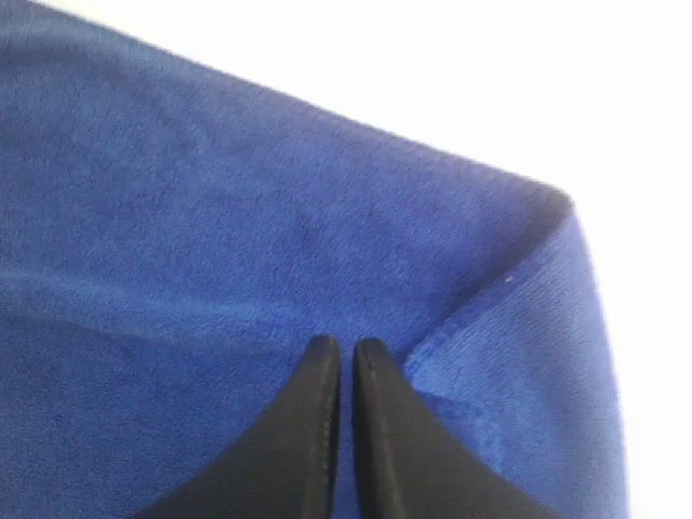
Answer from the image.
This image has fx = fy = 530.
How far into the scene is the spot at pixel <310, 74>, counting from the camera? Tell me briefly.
Roughly 18.8cm.
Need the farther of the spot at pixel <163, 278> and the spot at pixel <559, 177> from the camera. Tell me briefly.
That's the spot at pixel <163, 278>.
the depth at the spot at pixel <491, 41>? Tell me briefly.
Roughly 17.4cm.
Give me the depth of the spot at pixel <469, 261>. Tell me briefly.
16.7cm or so.
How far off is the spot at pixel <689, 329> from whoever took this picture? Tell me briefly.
Its depth is about 15.6cm.
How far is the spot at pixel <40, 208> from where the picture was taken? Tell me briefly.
Depth: 21.1cm.
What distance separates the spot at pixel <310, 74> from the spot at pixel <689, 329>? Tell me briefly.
It's about 14.4cm.
